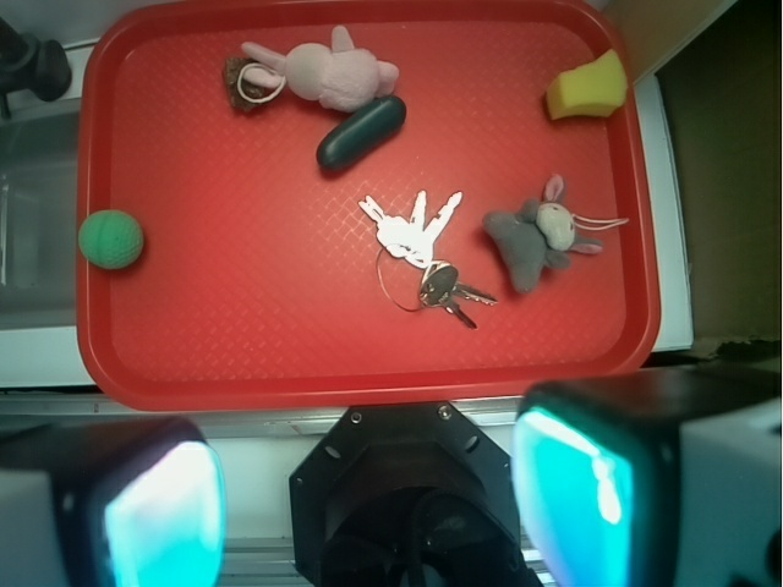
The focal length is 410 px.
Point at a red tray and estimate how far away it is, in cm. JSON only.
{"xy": [306, 367], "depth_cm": 28.6}
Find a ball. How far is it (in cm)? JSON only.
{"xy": [111, 239], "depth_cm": 25.1}
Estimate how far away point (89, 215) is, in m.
0.254
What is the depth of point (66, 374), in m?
0.290
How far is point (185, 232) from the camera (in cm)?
29.0
